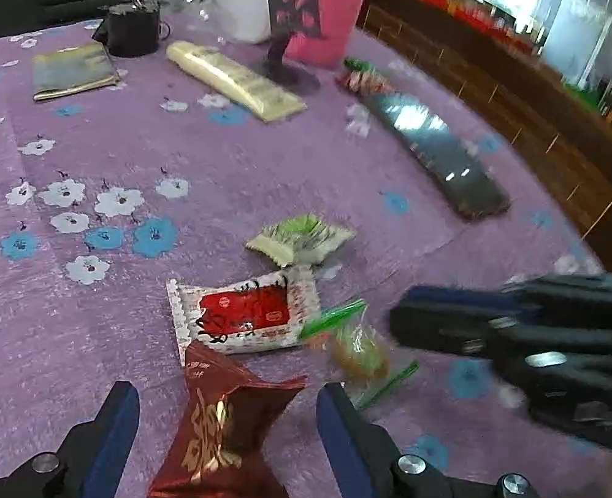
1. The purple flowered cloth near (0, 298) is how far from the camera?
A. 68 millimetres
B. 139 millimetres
B.
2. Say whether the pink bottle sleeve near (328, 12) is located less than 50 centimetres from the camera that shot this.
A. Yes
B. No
A.
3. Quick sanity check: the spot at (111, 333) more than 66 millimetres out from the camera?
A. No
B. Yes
B.
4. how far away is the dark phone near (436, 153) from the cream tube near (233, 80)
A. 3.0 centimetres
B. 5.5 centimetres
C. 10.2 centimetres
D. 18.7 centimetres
D.
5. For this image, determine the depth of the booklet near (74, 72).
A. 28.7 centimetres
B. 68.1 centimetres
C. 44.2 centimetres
A.
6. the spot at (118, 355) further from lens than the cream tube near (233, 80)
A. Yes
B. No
B.
